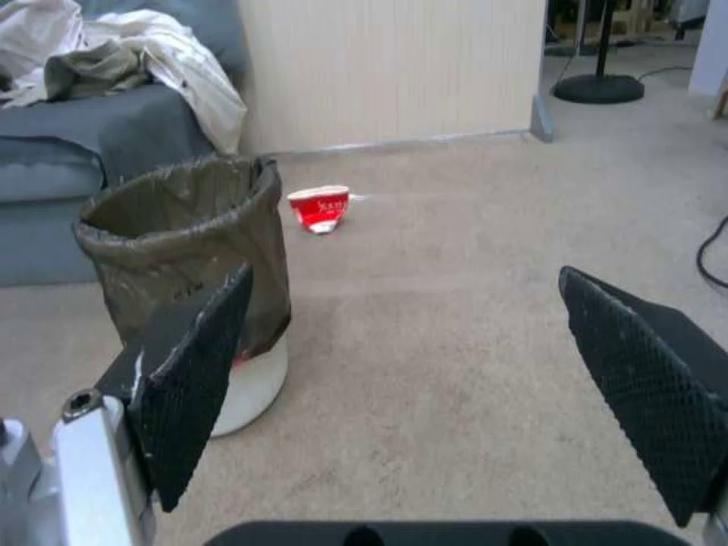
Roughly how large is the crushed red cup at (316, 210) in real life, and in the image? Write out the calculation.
Physical size ≈ 13.5 cm
Edges: (295, 215), (347, 205)
Apparent size = √((347 − 295)² + (215 − 205)²) = 53 px
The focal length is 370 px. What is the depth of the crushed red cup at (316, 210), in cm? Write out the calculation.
Depth = focal length × physical size / apparent size = 370 × 13.5 / 53 = 94.2 cm
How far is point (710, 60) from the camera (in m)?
1.618
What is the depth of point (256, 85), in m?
1.424
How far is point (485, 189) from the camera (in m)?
1.075
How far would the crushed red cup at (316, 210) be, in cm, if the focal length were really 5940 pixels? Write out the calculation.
Depth = focal length × physical size / apparent size = 5940 × 13.5 / 53 = 1513.0 cm
